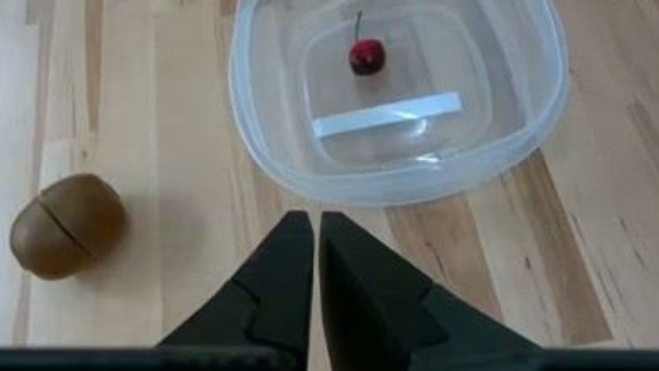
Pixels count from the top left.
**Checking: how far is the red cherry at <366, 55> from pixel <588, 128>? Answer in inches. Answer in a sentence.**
Going straight from the red cherry at <366, 55> to pixel <588, 128> covers 5.1 in.

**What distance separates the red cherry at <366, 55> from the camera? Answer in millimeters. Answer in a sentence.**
The red cherry at <366, 55> sits 336 mm from the camera.

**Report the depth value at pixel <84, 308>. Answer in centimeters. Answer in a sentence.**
Pixel <84, 308> sits 32.0 cm from the camera.

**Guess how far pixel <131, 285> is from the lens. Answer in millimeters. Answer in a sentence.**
The camera is separated from pixel <131, 285> by 321 mm.

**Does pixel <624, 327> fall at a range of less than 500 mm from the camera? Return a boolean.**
True

